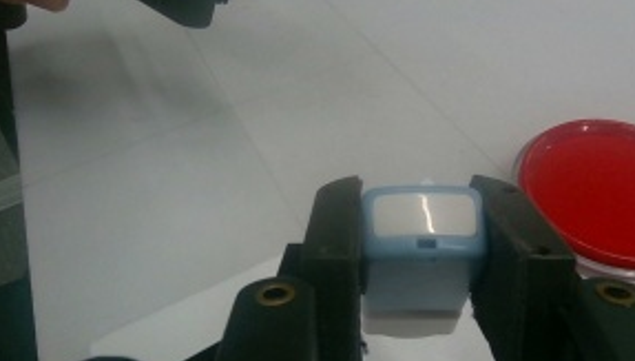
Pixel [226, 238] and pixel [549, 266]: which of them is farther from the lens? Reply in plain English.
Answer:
That would be pixel [226, 238].
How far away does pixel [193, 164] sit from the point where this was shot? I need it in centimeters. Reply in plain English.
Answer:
The depth is 24.4 centimeters.
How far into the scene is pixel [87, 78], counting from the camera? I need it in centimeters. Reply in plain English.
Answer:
30.5 centimeters, roughly.
